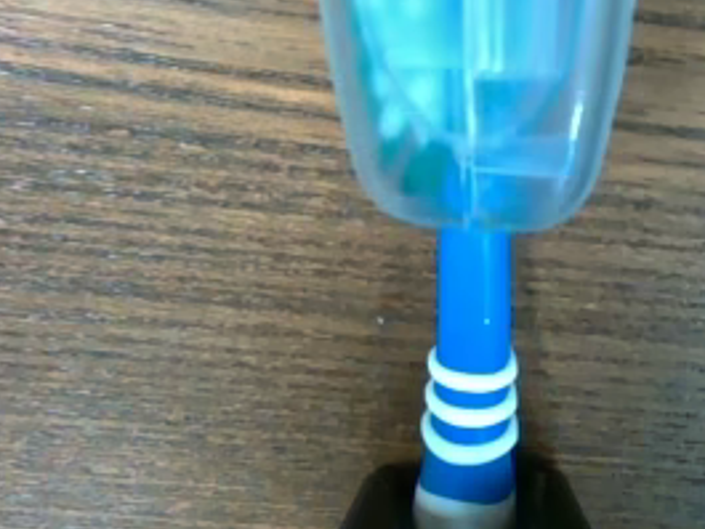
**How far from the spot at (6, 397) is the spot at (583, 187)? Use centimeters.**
6.6 centimetres.

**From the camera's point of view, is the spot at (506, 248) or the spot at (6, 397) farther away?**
The spot at (6, 397).

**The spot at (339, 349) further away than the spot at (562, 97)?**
Yes.

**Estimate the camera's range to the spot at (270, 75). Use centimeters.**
7.4 centimetres.

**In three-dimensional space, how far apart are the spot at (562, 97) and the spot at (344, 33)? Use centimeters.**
1.7 centimetres.

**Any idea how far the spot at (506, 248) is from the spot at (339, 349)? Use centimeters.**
2.2 centimetres.

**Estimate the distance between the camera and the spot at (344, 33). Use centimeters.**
6.3 centimetres.

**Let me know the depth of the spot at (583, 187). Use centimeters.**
6.7 centimetres.

